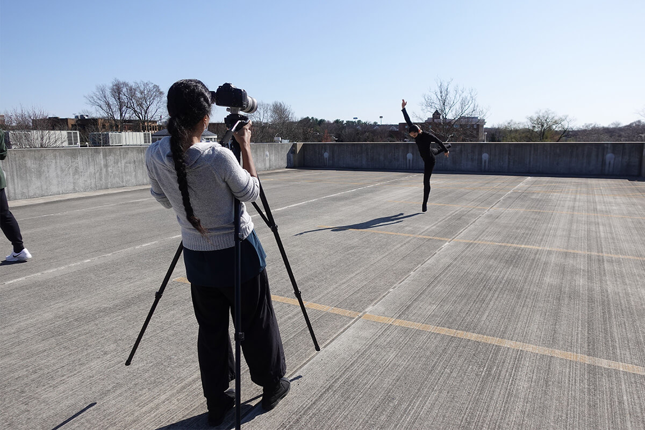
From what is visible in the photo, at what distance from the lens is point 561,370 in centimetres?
333

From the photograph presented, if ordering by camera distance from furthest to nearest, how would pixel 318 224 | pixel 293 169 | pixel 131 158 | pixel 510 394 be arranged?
pixel 293 169, pixel 131 158, pixel 318 224, pixel 510 394

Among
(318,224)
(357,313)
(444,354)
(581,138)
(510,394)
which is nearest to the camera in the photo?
(510,394)

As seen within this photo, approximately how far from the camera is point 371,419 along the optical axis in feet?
9.04

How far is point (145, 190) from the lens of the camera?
14.8 metres

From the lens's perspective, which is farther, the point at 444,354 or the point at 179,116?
the point at 444,354

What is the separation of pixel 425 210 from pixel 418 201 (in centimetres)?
158

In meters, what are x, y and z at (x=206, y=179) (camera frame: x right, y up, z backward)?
(-0.60, 0.18, -2.38)

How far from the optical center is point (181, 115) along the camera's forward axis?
2385 mm

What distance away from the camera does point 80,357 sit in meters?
3.58

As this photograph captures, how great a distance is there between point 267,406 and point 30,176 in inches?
521

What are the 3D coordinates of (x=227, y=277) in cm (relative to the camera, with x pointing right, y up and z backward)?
(-52, -34, -256)

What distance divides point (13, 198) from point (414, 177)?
1336 centimetres

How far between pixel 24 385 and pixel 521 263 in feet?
18.1

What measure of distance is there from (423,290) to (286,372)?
7.16ft

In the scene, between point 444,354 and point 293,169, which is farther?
point 293,169

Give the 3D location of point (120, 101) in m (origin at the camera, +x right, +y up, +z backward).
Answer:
(-32.73, 18.44, -75.19)

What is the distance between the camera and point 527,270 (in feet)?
18.9

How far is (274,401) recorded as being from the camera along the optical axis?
2906 mm

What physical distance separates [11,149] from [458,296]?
12.7 m

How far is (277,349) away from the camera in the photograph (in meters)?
2.81

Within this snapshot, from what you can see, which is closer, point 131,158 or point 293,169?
point 131,158

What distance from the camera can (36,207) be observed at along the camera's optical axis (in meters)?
11.5
